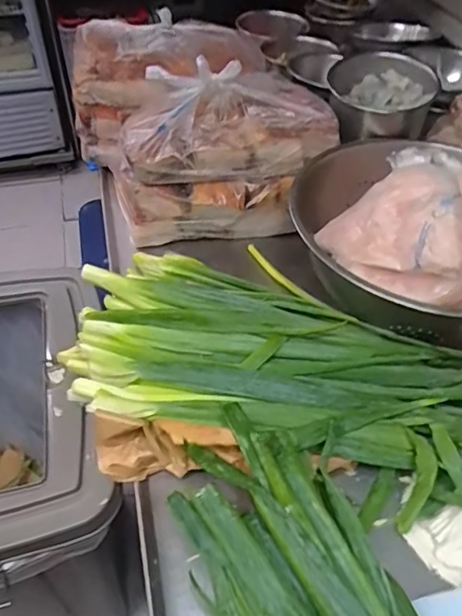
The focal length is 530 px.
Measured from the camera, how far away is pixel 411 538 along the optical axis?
19.32 inches

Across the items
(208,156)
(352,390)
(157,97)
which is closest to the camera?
(352,390)

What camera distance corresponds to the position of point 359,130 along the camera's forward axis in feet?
2.454

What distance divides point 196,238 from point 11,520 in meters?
0.434

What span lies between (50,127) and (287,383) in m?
2.232

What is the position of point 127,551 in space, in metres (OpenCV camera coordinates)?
(-0.236, 0.552, 1.211)

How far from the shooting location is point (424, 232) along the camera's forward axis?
55.7 cm

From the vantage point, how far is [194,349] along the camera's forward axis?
560mm

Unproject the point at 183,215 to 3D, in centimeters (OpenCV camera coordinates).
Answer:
(-6.3, -12.3, 70.6)

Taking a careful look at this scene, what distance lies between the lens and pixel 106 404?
1.721ft

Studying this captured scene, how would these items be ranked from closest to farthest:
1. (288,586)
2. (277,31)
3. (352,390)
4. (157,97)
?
1. (288,586)
2. (352,390)
3. (157,97)
4. (277,31)

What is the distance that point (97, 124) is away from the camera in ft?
2.761

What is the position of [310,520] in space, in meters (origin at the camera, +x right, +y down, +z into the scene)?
(0.063, 0.169, 0.422)

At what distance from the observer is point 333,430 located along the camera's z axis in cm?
49.3

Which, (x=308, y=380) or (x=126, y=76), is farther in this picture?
(x=126, y=76)

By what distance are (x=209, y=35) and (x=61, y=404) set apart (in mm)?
575

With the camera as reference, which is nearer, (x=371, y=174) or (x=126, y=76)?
(x=371, y=174)

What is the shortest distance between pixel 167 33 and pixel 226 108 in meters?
0.216

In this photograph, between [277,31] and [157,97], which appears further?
[277,31]

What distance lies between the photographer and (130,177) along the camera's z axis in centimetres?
71.1

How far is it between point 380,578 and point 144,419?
248 millimetres

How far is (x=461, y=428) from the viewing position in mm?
525

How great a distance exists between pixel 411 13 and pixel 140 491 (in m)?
1.131
